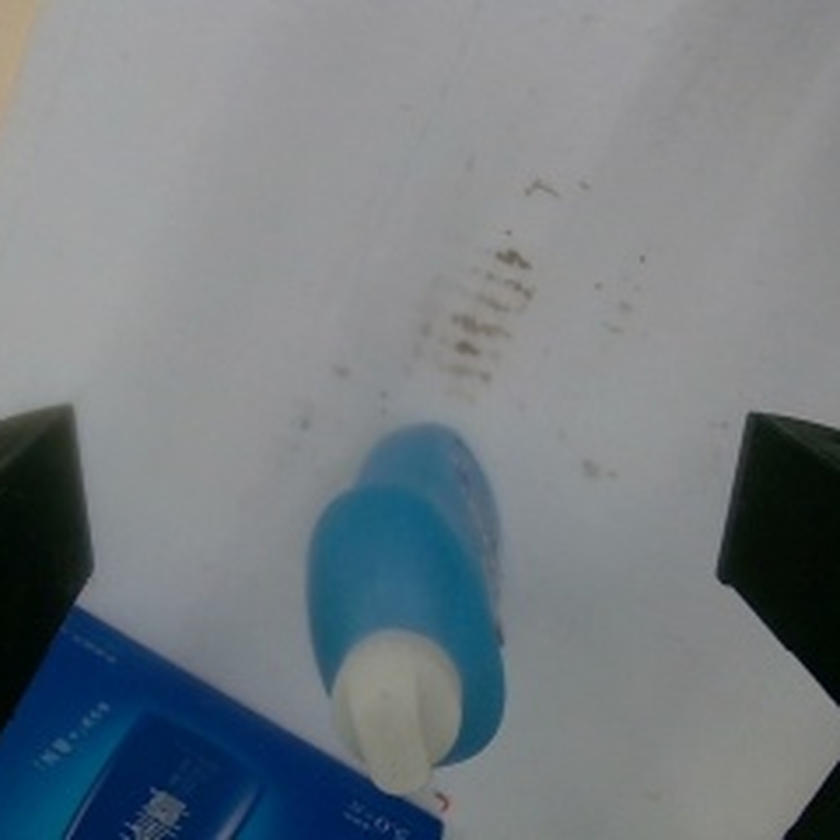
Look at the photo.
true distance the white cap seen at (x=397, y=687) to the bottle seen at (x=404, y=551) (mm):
43
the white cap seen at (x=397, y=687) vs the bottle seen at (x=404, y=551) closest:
white cap
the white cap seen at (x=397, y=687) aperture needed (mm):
30
